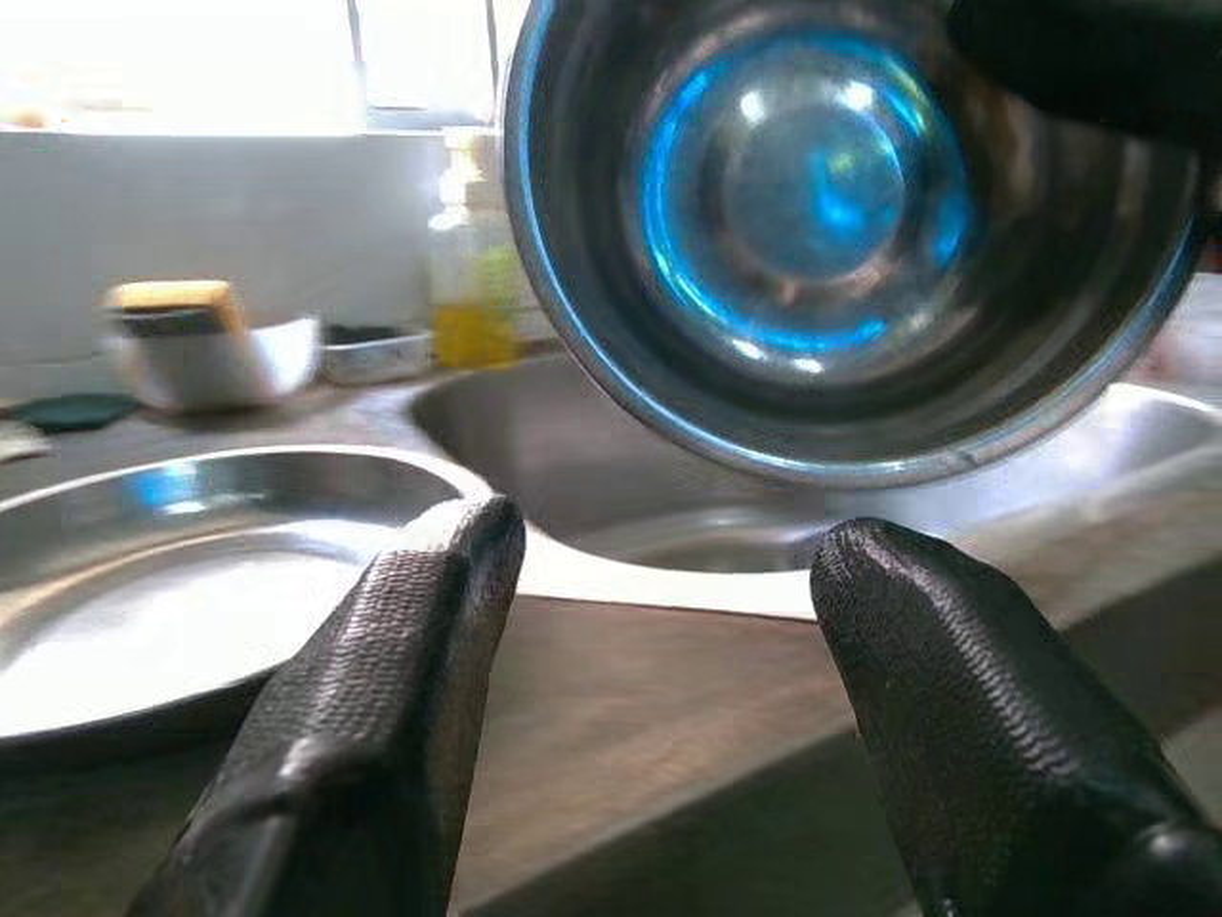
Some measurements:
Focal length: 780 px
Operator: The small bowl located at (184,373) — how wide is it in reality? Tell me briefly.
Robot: Somewhere near 5.1 centimeters.
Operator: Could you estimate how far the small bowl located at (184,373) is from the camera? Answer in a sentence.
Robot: I'd say 49.0 centimeters.
